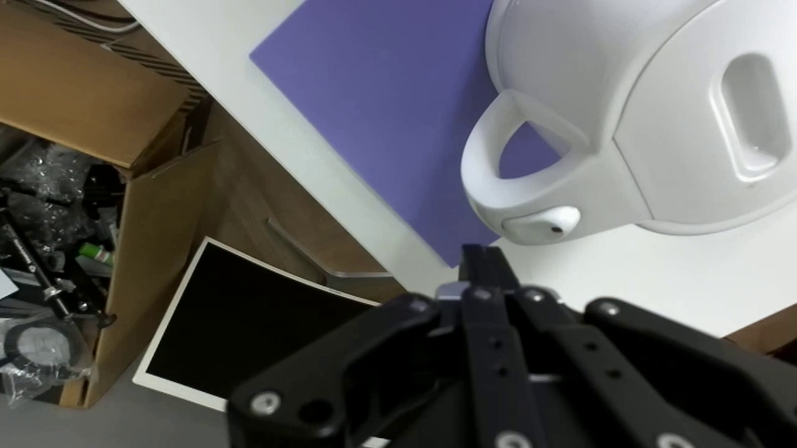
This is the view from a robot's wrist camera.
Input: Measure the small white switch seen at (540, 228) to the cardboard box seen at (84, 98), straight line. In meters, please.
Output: 0.714 metres
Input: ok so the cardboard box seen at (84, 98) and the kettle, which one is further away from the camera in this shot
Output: the cardboard box
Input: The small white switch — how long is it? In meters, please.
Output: 0.038 metres
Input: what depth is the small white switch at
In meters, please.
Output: 0.218 metres
